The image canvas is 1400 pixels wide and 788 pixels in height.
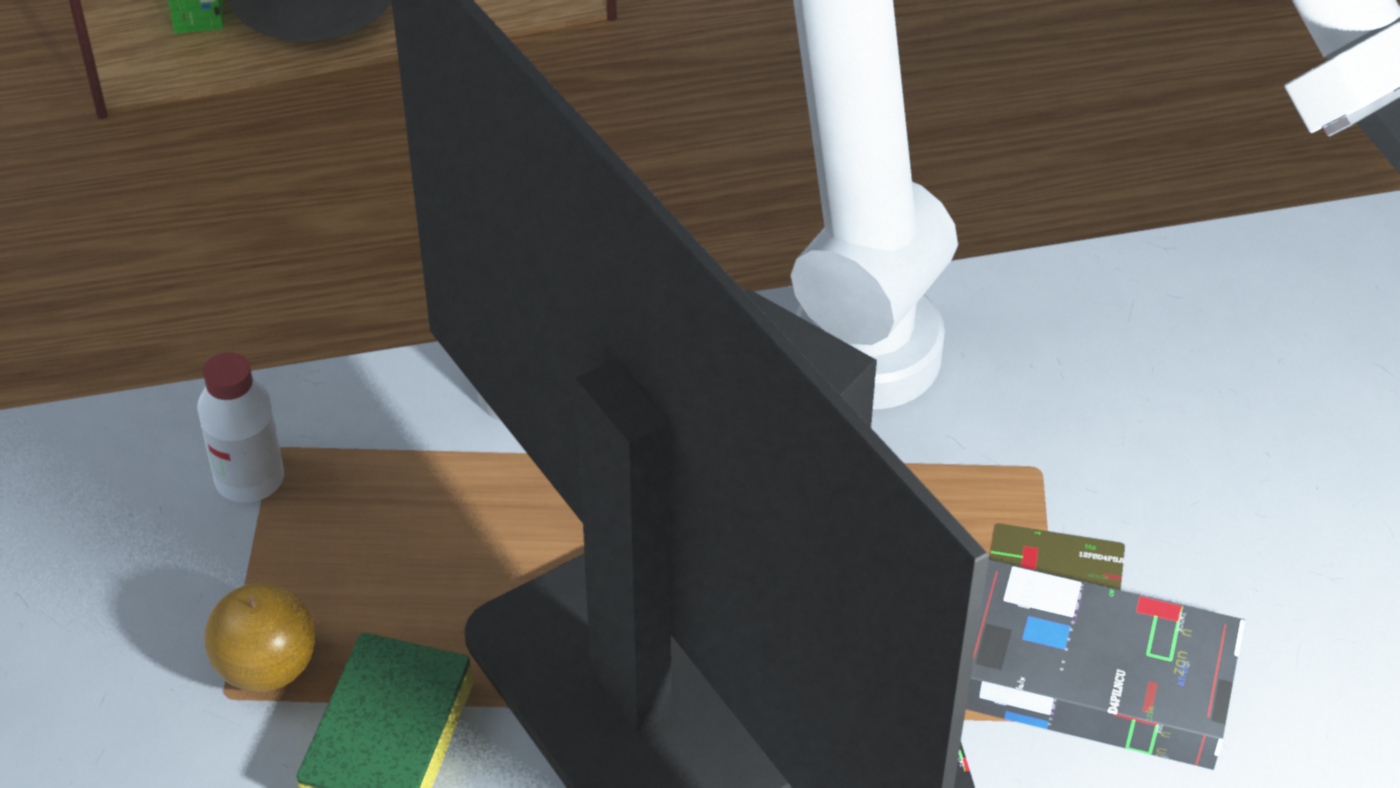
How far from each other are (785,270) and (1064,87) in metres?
0.50

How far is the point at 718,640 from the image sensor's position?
1.34 meters

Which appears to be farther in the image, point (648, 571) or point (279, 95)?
point (279, 95)

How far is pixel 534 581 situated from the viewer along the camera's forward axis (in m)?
1.53

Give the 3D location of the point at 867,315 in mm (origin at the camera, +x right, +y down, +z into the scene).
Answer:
(111, -52, 1574)

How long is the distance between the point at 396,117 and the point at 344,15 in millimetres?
206

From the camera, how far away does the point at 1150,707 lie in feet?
4.70

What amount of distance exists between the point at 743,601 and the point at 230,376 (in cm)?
42.0

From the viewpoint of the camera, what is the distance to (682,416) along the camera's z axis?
1.24 metres

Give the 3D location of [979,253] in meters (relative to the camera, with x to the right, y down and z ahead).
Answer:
(0.338, -0.170, 2.872)

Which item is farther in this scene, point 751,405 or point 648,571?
point 648,571

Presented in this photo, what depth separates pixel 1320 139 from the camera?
3.01 metres

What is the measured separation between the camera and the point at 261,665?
144.0 centimetres

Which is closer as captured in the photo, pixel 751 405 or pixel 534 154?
pixel 751 405

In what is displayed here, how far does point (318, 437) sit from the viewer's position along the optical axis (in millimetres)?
1622

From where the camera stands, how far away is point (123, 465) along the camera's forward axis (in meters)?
1.60

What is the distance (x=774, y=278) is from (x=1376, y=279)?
3.893ft

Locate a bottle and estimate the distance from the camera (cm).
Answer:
[239,430], 153.0 cm
